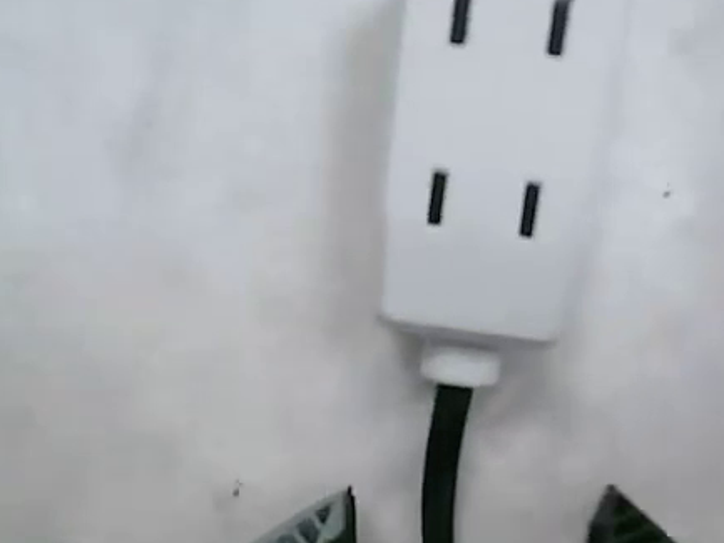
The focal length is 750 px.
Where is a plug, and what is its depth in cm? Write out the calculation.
Pixel: (509, 59)
Endpoints: (389, 168), (597, 185)
Size in the image = √((597 - 389)² + (185 - 168)²) = 209 px
Physical size ≈ 2.7 cm
Distance = focal length · physical size / size in the image = 750 · 2.7 / 209 = 9.7 cm
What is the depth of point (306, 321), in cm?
12.4
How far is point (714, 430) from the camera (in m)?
0.121
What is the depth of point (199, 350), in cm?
12.7
